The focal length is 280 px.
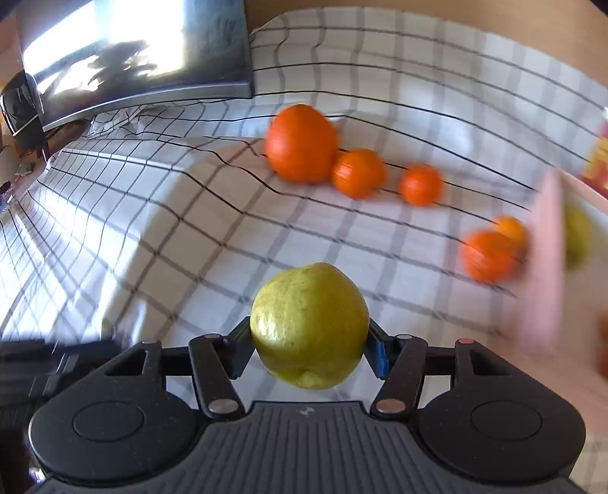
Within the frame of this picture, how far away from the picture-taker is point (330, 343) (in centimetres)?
10.2

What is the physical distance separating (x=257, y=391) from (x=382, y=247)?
148 millimetres

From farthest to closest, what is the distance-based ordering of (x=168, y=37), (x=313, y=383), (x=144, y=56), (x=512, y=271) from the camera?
(x=144, y=56) > (x=168, y=37) > (x=512, y=271) > (x=313, y=383)

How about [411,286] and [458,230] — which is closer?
[411,286]

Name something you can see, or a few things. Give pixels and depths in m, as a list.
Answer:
- dark monitor [133,57]: 0.252 m
- yellow-green guava [310,323]: 0.103 m

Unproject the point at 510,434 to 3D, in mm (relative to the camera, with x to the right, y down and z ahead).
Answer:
(42, 37, 39)

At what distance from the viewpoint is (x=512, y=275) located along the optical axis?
0.643 feet

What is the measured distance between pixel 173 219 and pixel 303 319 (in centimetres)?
18.9

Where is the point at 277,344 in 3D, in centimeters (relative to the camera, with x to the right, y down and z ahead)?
(-1.1, 3.3, 10.5)

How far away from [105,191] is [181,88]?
0.497 ft

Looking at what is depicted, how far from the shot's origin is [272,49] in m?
0.279

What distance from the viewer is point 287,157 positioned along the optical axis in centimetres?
24.4

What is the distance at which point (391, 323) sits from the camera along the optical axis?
19.1 centimetres

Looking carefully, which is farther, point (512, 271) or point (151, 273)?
point (151, 273)

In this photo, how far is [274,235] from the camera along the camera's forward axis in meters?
0.250

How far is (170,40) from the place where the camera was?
217 mm

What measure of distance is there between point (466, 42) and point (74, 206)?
0.520 m

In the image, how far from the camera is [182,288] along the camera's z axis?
0.733 feet
